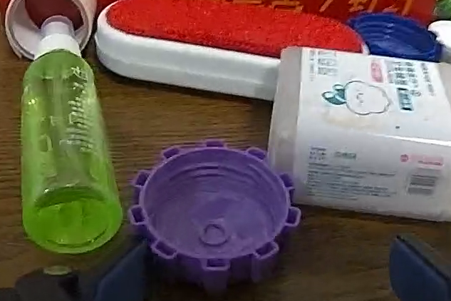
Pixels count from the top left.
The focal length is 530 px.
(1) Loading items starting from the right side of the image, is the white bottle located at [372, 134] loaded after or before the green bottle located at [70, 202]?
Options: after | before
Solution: before
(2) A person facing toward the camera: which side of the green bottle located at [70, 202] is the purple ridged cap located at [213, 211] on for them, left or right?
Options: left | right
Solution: left
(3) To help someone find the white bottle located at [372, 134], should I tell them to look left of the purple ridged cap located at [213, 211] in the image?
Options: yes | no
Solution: no
